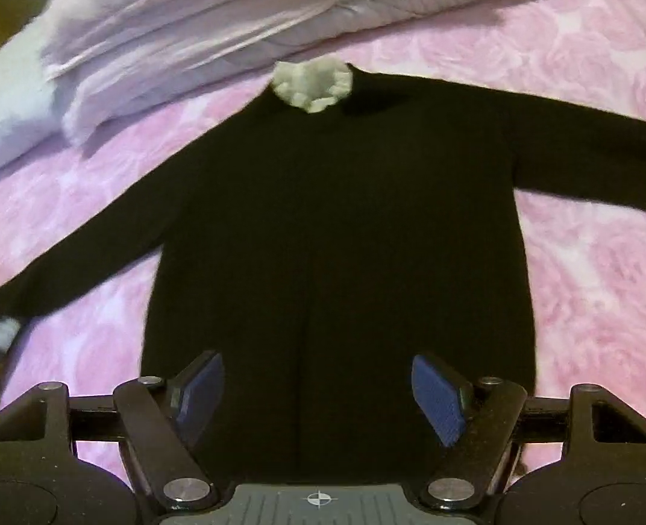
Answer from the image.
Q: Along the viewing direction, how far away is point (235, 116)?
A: 57.6 centimetres
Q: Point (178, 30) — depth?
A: 58.9 centimetres
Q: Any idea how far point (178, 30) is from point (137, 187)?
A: 25.2 centimetres
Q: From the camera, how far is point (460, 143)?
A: 45.6 centimetres
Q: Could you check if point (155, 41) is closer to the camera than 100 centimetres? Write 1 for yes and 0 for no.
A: 1
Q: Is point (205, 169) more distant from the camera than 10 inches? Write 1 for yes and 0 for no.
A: 1
